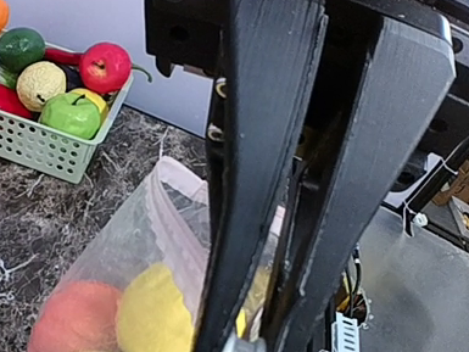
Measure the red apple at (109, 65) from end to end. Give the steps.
Actual span ≈ 7.3 cm
Edges: (83, 78), (129, 56)
Span in the image = √((129 − 83)² + (78 − 56)²) = 51 px
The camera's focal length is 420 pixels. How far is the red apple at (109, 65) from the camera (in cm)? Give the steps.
Depth = focal length × actual span / span in the image = 420 × 7.3 / 51 = 60.1 cm
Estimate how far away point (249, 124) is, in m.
0.075
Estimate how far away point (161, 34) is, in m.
0.118
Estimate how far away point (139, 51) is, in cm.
72.4
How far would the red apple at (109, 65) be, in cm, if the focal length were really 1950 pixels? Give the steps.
Depth = focal length × actual span / span in the image = 1950 × 7.3 / 51 = 279.1 cm
